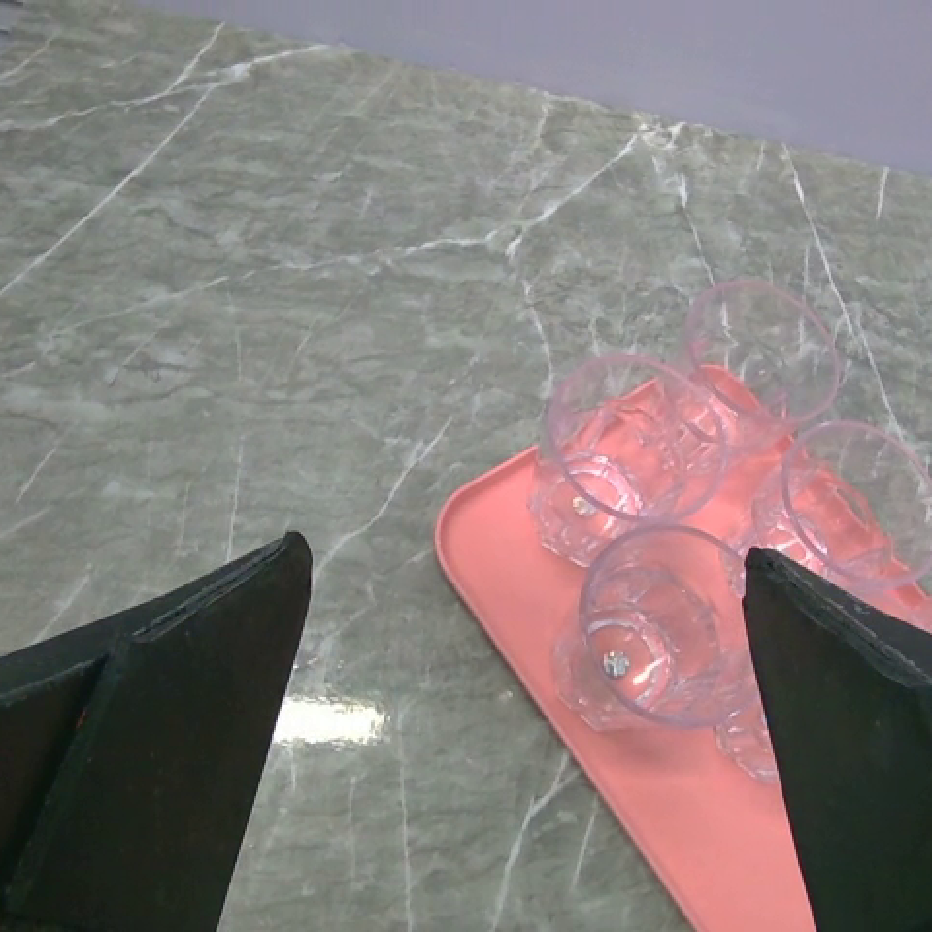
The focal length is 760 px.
### Distance from the jaw tips to the salmon-pink rectangular tray located at (709,826) along the approach axis?
About 19 mm

### Determine whether the salmon-pink rectangular tray located at (709,826) is positioned to the right of the gripper in the frame.
Yes

